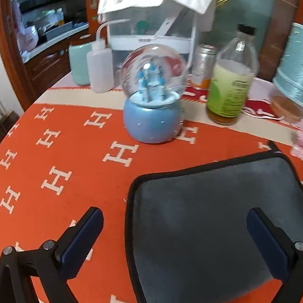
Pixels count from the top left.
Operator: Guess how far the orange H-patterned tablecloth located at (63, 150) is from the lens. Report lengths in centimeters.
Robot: 29.1
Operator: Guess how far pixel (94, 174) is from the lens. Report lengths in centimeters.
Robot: 25.7
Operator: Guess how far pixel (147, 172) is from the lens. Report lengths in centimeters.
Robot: 25.7
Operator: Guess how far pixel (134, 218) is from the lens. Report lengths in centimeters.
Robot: 19.5
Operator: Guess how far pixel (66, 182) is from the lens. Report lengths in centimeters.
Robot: 24.9
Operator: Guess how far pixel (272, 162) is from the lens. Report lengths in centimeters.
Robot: 24.1
